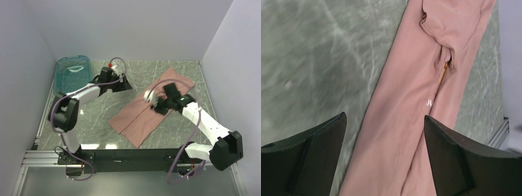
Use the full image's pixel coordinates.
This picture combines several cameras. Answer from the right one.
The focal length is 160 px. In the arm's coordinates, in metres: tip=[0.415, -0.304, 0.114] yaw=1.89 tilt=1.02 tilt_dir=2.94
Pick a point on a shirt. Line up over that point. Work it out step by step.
Shirt: pixel (412, 102)
Spot straight below the gripper: (348, 109)
Offset right in the image ≈ 0.121 m
Offset up in the image ≈ 0.005 m
Image right, in the arm's axes = (cos(yaw), sin(yaw)) = (cos(1.89), sin(1.89)) = (-0.314, 0.949)
Image up, in the arm's axes = (-sin(yaw), cos(yaw)) = (-0.949, -0.314)
Move = offset right * image right + offset up * image up = 0.121 * (-0.314, 0.949) + 0.005 * (-0.949, -0.314) = (-0.043, 0.113) m
Goal = tip + move = (0.415, -0.304) + (-0.043, 0.113) = (0.372, -0.191) m
Distance to move = sqrt((-0.043)^2 + 0.113^2) = 0.121 m
Lined up to begin with (within 0.02 m)? 0.121 >= 0.02, so no
